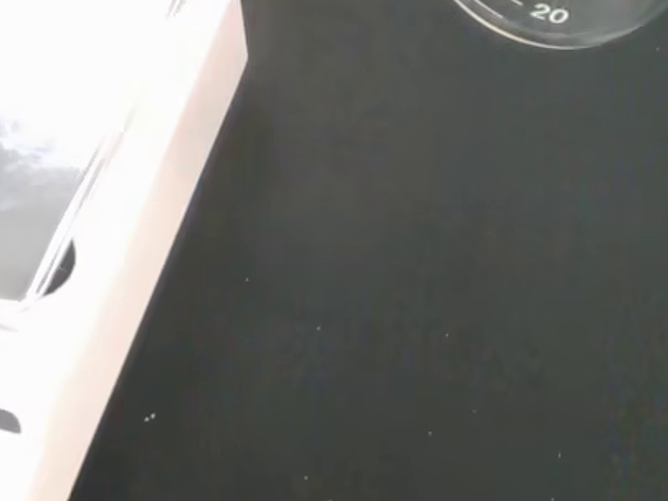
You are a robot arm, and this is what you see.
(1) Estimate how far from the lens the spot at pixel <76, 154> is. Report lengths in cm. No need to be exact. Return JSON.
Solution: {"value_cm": 32}
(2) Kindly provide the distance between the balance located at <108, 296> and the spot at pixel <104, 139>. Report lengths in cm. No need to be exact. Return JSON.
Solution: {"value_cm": 5}
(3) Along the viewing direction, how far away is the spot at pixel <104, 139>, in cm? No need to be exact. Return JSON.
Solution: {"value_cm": 32}
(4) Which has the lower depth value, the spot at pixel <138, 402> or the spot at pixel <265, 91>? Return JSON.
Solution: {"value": "spot at pixel <138, 402>"}
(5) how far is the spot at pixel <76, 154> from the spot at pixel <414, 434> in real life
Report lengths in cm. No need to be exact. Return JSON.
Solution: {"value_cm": 15}
